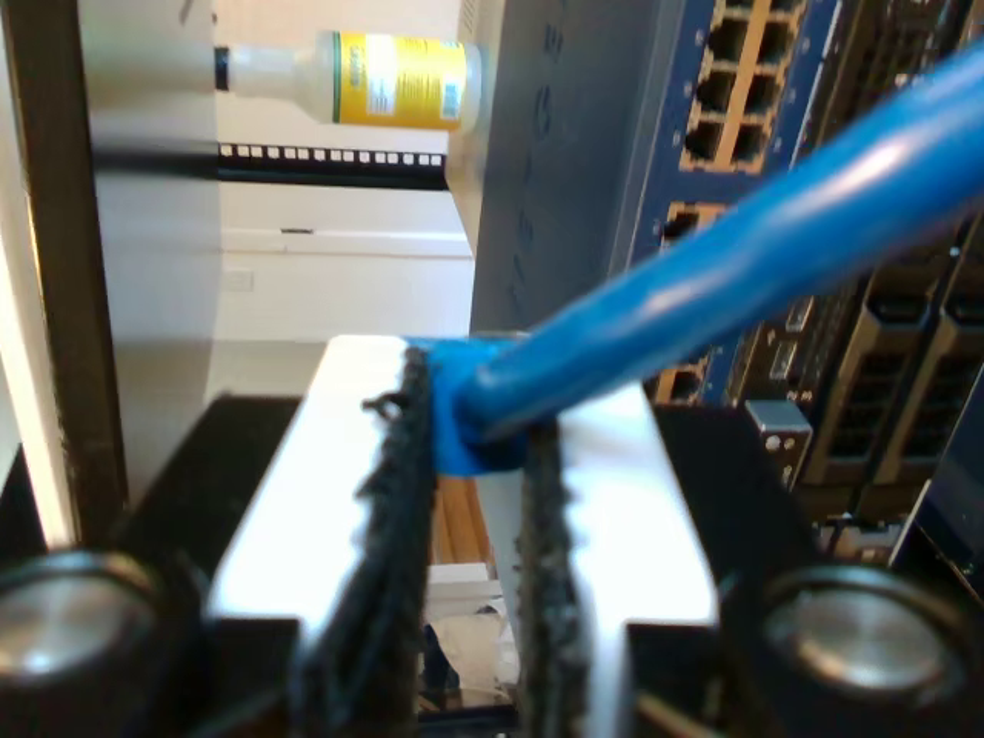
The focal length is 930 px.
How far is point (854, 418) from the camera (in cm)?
32.8
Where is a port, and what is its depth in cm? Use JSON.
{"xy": [715, 88], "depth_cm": 26.2}
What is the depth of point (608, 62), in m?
0.303
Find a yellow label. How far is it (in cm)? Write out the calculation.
Pixel: (405, 83)
Endpoints: (336, 77), (465, 85)
Apparent size = √((465 - 336)² + (85 - 77)²) = 129 px
True size ≈ 10.0 cm
Depth = focal length × true size / apparent size = 930 × 10.0 / 129 = 72.1 cm
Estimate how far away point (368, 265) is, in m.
3.405
